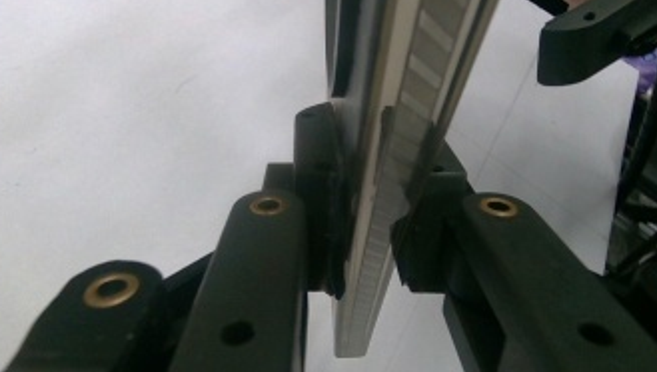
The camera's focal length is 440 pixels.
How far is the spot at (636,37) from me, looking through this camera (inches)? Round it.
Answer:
5in.
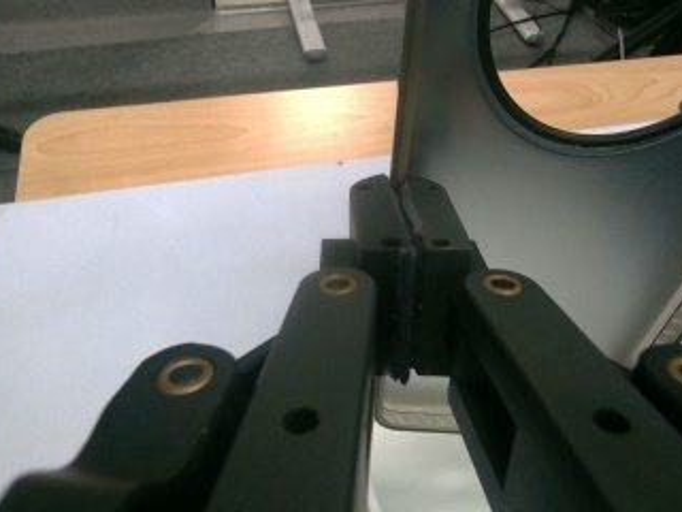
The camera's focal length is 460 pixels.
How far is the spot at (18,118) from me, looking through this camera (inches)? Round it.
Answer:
47in.
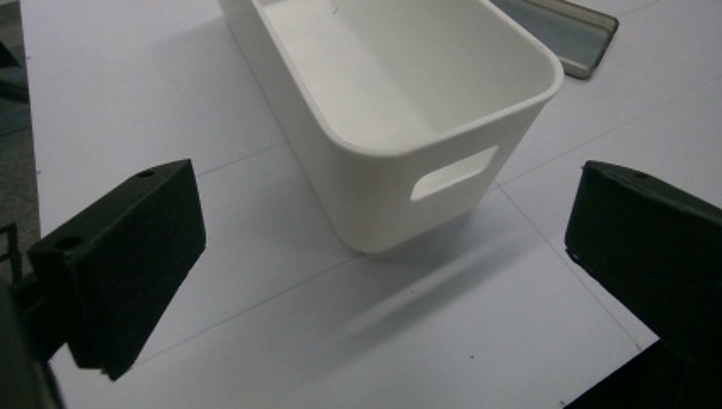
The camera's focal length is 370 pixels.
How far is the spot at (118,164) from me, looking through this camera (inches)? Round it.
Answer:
9in.
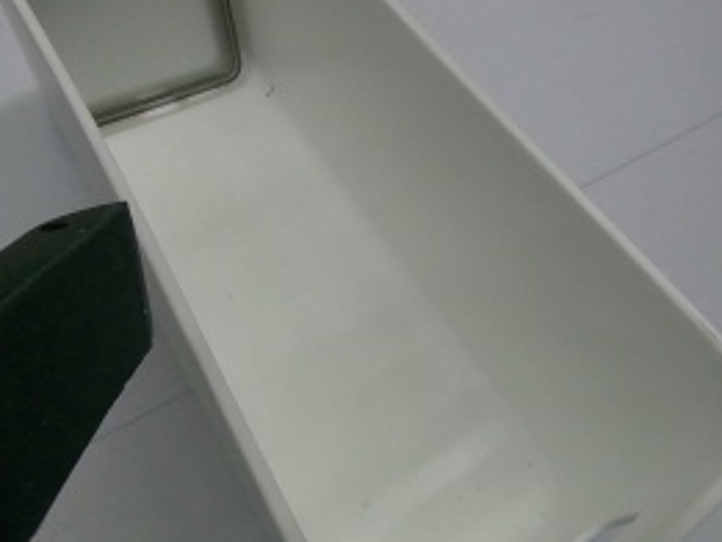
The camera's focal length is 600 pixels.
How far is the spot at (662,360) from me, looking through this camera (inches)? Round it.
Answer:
5in.
